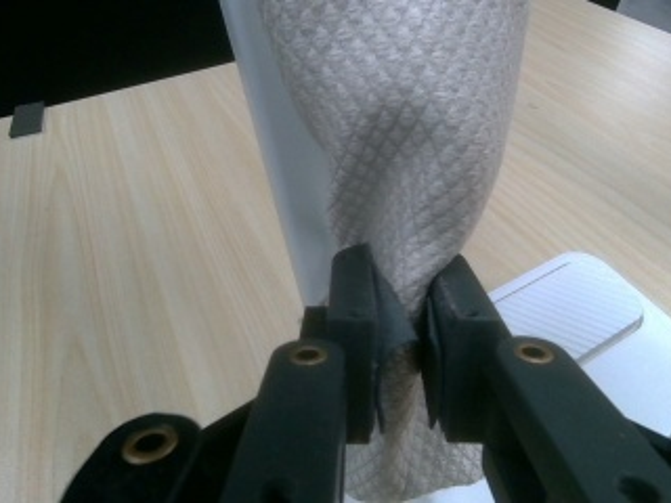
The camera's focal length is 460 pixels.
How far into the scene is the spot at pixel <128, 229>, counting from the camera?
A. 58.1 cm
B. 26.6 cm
B
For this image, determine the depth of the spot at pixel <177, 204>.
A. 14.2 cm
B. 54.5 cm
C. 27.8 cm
C
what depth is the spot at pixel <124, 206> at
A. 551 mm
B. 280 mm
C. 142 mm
B
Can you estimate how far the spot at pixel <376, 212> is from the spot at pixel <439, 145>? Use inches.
0.7 in
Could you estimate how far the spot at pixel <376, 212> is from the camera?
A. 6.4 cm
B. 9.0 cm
B
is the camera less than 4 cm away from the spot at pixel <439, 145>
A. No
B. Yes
A
